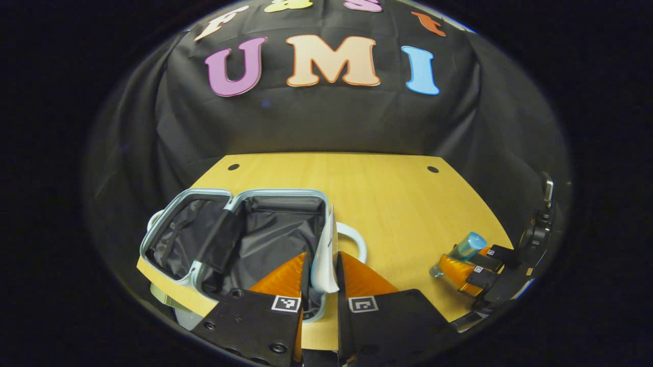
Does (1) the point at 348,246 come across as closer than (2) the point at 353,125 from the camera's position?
Yes

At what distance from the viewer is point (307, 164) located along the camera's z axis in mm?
610

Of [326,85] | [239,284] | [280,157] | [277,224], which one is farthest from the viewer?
[280,157]

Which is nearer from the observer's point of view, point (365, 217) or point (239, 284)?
point (239, 284)

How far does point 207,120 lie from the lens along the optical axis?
0.542 m

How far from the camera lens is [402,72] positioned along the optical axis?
428 millimetres

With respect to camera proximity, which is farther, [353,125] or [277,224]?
[353,125]

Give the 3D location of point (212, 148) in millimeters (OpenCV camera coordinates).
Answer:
(-573, -217, 657)

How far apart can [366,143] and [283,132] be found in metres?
0.346

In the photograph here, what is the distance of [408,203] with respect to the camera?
423 mm

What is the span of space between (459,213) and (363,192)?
32.0 centimetres

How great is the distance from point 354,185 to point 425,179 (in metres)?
0.281

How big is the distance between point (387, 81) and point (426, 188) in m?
0.473

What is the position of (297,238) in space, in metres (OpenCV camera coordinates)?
(-0.059, 0.121, 0.317)

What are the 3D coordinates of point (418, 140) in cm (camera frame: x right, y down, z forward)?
(43.3, -24.3, 65.1)

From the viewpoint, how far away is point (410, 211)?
39.7cm

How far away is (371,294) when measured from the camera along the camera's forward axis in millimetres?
67

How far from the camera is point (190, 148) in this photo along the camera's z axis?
621 millimetres

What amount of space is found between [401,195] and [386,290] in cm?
43.1

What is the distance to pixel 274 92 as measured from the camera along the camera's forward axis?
48.6 centimetres

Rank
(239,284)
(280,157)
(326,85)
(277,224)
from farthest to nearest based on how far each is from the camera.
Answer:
(280,157), (326,85), (277,224), (239,284)

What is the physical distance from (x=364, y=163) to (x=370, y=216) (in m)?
0.297

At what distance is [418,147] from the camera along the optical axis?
0.673 meters
